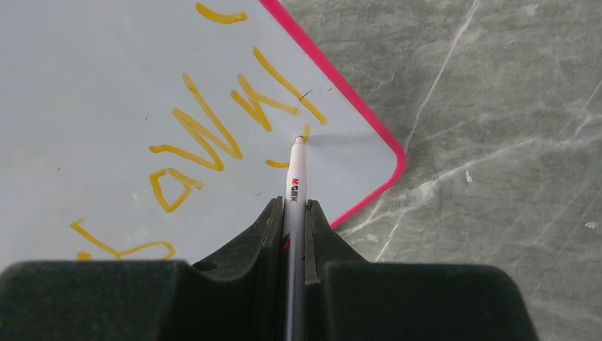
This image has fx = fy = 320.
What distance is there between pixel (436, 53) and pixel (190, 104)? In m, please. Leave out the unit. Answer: 0.184
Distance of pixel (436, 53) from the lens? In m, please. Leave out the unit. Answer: 0.239
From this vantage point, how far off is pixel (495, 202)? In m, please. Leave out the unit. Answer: 0.223
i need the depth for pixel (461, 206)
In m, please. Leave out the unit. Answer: 0.231
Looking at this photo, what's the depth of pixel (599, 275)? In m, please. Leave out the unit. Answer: 0.200
